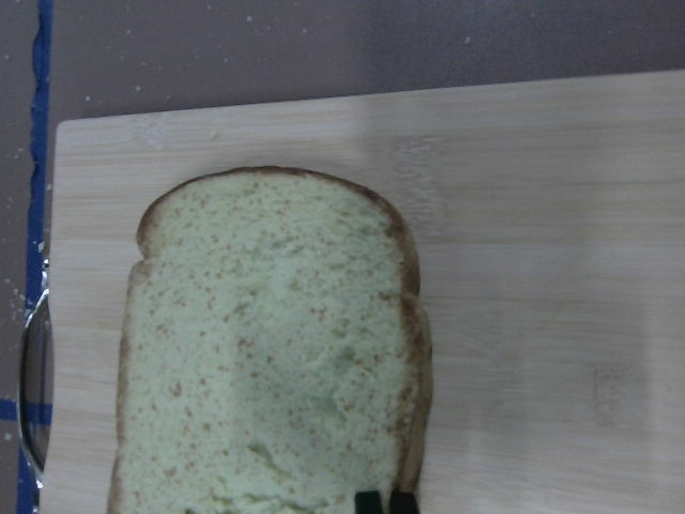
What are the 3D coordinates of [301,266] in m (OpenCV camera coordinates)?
(-0.014, 0.004, 0.166)

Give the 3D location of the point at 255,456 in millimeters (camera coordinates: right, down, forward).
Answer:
(-28, 64, 157)

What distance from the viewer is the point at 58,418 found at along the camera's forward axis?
21.5 cm

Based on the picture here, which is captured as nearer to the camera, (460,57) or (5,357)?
(460,57)

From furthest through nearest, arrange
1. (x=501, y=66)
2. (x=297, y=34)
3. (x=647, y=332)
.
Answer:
(x=297, y=34), (x=501, y=66), (x=647, y=332)

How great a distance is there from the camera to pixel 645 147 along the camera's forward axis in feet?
0.52

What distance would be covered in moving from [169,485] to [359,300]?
87mm

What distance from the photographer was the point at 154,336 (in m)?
0.17

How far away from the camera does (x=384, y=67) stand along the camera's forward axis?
0.20 metres

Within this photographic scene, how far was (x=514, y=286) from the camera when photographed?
167mm

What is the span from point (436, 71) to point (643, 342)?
4.71 inches

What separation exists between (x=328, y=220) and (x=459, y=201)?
1.84 inches

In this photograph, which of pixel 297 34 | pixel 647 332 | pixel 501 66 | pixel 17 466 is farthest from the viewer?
pixel 17 466

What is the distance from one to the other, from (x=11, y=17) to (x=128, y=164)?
0.12 m

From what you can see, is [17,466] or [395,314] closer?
[395,314]

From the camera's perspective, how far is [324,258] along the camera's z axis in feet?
0.54

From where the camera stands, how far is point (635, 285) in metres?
0.16

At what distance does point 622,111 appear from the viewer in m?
0.16

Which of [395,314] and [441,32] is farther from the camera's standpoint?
[441,32]

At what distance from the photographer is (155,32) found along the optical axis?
0.750 feet

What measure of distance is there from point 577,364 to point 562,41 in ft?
0.37

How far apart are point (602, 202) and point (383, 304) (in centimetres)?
7.8

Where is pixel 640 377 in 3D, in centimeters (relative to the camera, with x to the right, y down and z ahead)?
(9.4, 3.8, 15.6)
